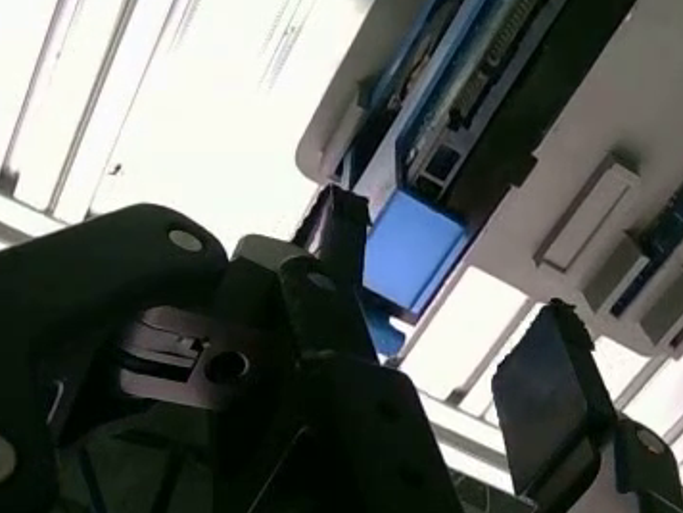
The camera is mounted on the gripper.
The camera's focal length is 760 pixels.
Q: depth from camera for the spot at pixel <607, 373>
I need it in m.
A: ~0.387 m
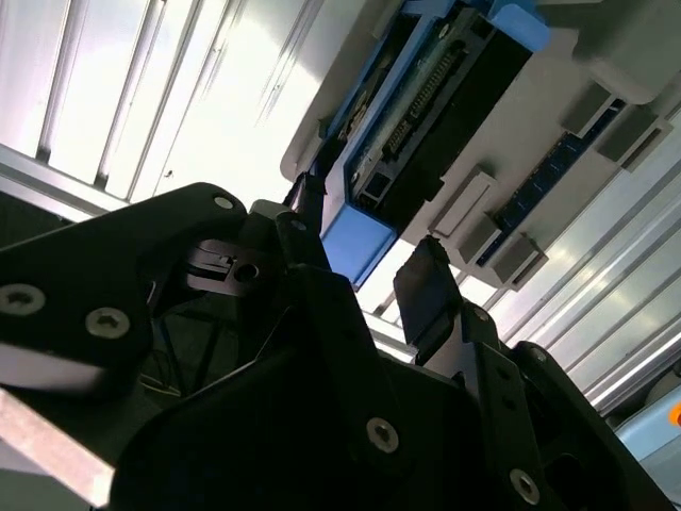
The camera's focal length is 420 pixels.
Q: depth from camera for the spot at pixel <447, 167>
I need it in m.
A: ~0.140 m
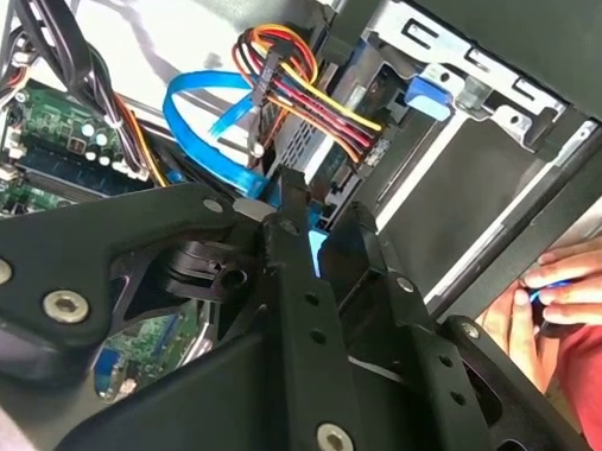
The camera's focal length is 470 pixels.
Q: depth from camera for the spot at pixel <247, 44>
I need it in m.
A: ~0.182 m
